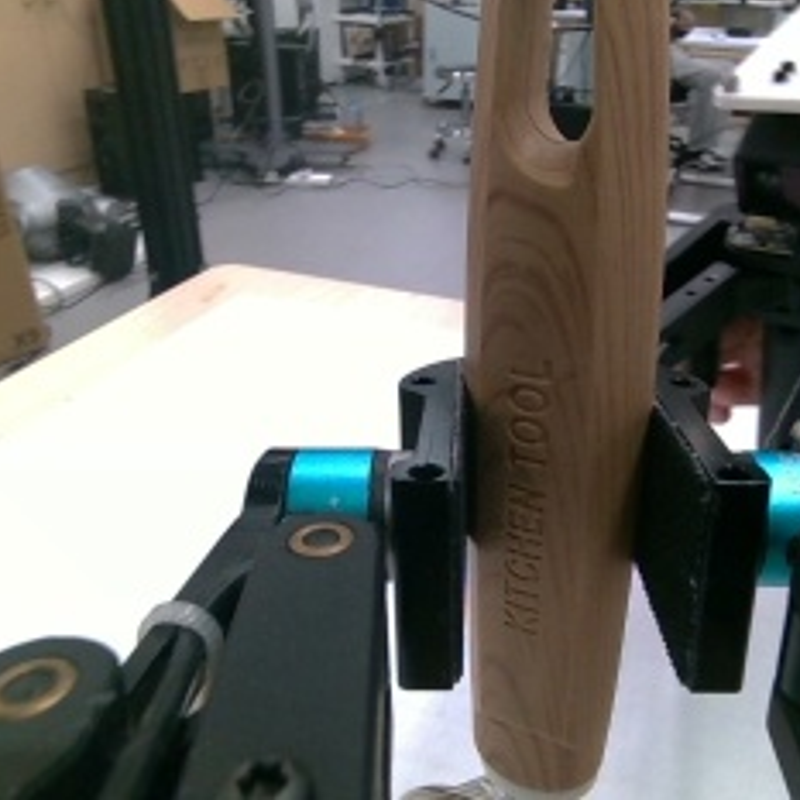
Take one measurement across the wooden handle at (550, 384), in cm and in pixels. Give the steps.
Real size ≈ 2.2 cm
Opposite edges: (467, 381), (649, 388)
Size in pixels = √((649 − 467)² + (388 − 381)²) = 182 px
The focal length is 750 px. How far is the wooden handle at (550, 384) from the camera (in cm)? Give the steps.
Depth = focal length × real size / size in pixels = 750 × 2.2 / 182 = 9.1 cm
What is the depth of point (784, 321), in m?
0.260
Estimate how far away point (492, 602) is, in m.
0.103
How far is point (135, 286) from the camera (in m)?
2.241
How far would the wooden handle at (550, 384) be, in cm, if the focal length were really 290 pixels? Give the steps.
Depth = focal length × real size / size in pixels = 290 × 2.2 / 182 = 3.5 cm
